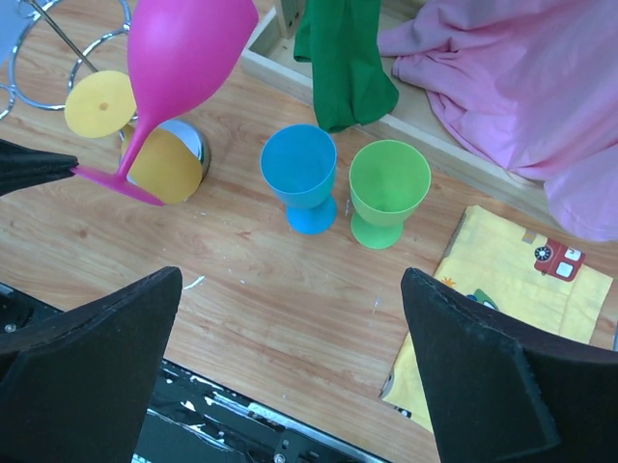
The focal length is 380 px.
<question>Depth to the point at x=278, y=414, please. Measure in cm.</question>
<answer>48.5 cm.</answer>
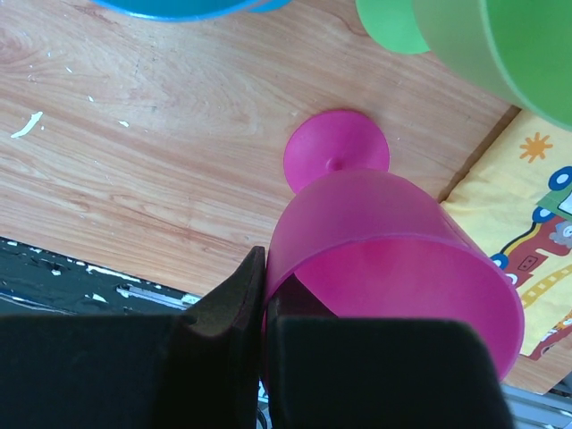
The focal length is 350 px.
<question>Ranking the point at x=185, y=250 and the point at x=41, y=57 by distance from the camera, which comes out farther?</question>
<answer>The point at x=185, y=250.</answer>
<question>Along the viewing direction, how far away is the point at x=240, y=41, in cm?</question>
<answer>22.0 cm.</answer>
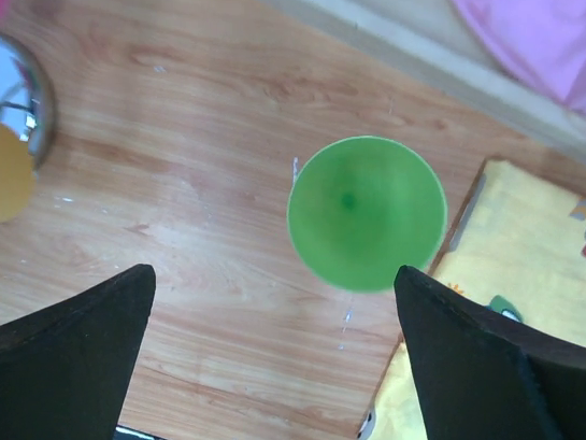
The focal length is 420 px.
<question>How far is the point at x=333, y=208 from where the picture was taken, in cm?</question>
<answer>31.8 cm.</answer>
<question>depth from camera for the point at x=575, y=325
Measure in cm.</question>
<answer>37.5 cm.</answer>
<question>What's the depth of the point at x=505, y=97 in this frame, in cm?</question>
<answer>31.6 cm.</answer>
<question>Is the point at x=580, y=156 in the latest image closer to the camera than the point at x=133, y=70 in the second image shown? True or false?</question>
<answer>False.</answer>
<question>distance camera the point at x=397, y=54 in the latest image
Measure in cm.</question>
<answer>33.4 cm.</answer>
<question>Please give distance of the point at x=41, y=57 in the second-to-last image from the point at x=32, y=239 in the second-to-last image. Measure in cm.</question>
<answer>15.4 cm.</answer>
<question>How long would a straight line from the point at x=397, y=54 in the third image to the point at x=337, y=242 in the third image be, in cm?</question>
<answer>16.6 cm.</answer>
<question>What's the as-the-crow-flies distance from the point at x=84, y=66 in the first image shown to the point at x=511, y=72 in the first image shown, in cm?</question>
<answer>73.4 cm.</answer>
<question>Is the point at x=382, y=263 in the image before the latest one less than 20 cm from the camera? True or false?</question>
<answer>True.</answer>
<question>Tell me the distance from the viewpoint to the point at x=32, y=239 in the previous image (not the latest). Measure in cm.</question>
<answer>29.7 cm.</answer>
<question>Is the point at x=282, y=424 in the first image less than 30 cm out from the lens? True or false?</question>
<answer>False.</answer>
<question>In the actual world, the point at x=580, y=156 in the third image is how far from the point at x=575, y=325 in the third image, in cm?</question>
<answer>15.1 cm.</answer>
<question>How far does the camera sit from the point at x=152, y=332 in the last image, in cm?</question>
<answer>40.9 cm.</answer>
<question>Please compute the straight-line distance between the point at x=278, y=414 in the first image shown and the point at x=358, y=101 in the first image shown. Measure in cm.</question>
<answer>42.2 cm.</answer>
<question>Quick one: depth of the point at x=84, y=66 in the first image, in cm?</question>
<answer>69.4 cm.</answer>
